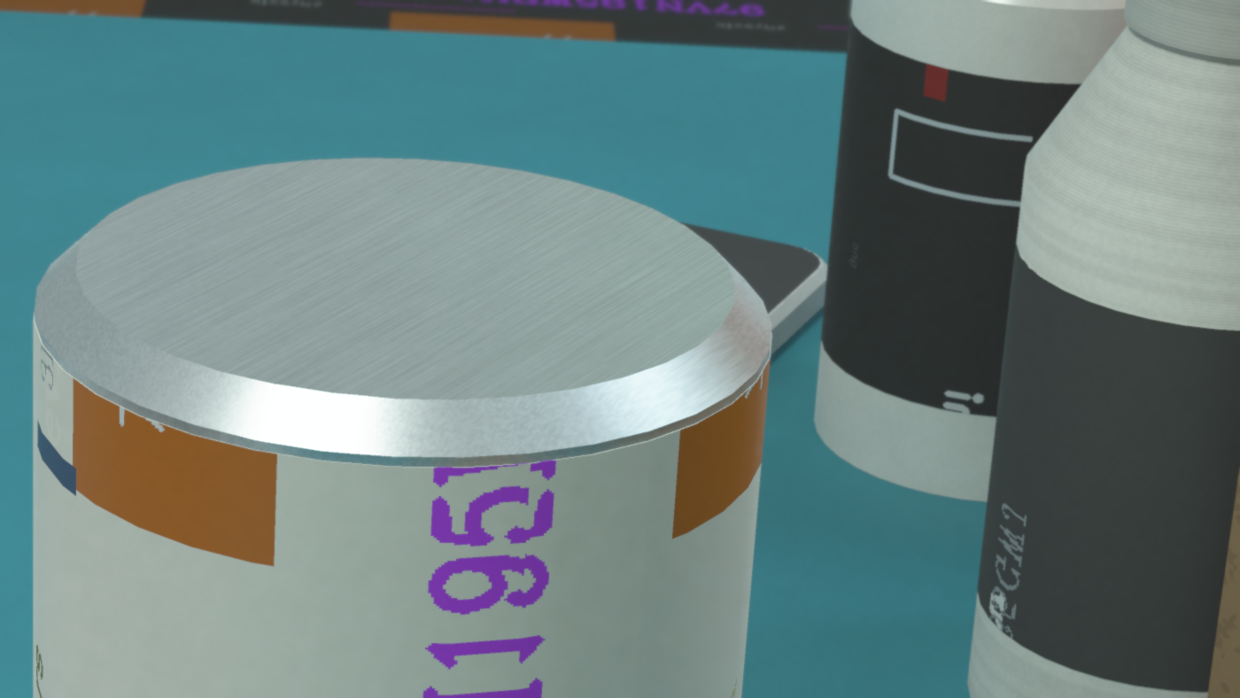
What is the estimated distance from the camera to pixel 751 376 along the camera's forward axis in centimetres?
35.3

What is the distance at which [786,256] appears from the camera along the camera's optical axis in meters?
0.661

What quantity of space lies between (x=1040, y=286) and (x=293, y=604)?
0.586 ft

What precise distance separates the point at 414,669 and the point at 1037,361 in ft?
0.570

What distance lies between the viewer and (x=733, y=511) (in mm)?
357

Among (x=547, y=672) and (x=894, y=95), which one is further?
(x=894, y=95)

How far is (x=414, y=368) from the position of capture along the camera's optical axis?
34.0 centimetres

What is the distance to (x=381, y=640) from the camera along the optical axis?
13.30 inches

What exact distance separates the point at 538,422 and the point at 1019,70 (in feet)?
0.786

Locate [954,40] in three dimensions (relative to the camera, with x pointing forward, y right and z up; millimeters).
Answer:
(560, 52, 48)

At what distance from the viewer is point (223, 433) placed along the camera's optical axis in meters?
0.333

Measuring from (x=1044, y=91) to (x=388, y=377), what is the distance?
0.795 feet

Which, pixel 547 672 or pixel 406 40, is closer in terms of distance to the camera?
pixel 547 672

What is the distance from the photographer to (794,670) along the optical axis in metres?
0.527

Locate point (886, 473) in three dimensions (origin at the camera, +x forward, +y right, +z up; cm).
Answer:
(59.1, 4.3, -2.0)

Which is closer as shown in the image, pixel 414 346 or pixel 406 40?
pixel 414 346

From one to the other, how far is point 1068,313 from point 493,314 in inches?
5.92

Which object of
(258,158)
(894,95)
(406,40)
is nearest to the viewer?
(894,95)

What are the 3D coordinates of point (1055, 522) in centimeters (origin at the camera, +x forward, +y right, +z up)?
(49.6, 6.0, -2.4)

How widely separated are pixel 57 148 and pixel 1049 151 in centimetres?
28.1

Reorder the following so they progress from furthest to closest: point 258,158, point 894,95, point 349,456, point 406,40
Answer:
1. point 406,40
2. point 258,158
3. point 894,95
4. point 349,456

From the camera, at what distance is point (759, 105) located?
2.513 feet

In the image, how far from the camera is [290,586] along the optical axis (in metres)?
0.337
